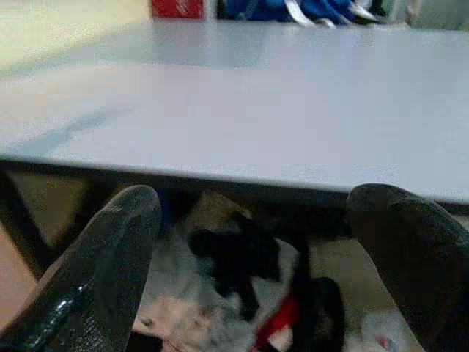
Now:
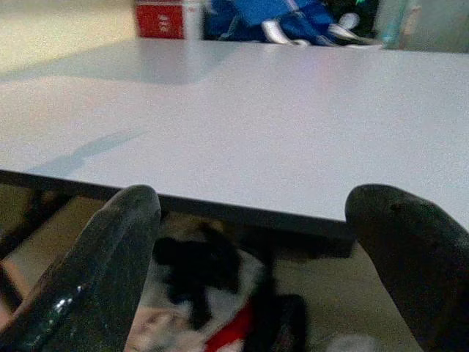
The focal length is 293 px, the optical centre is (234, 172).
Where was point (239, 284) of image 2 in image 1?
[280, 272]
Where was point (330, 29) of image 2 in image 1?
[350, 8]
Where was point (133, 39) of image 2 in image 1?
[147, 20]
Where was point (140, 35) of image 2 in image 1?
[155, 14]
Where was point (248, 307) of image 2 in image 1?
[292, 294]
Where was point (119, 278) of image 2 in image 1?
on the gripper
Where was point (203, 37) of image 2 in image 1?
[220, 16]
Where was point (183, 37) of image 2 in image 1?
[200, 17]
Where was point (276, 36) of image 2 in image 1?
[294, 15]
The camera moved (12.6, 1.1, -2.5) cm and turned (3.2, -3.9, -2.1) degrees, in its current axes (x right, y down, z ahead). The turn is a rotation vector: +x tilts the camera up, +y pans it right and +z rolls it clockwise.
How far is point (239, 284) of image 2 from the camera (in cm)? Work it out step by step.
In image 1: (280, 272)
Lens distortion: small
Corrected for the turn = (280, 272) rotated by (-3.2, 3.9, 2.1) degrees = (298, 294)
Disparity in x = 298 - 239 = 59 px
Pixels from centre = 298 - 234 = 64 px
Depth = (focal length × move right - pixels from centre × move ahead) / disparity = (293 × 12.6 - 64 × (-2.5)) / 59 = (3691.8 - (-160)) / 59 = 3851.8 / 59 = 65.3 cm
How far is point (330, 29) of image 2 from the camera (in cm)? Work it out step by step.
In image 1: (350, 8)
Lens distortion: small
Corrected for the turn = (350, 8) rotated by (-3.2, 3.9, 2.1) degrees = (376, 29)
Disparity in x = 376 - 330 = 46 px
Pixels from centre = 376 - 234 = 142 px
Depth = (focal length × move right - pixels from centre × move ahead) / disparity = (293 × 12.6 - 142 × (-2.5)) / 46 = (3691.8 - (-355)) / 46 = 4046.8 / 46 = 88.0 cm
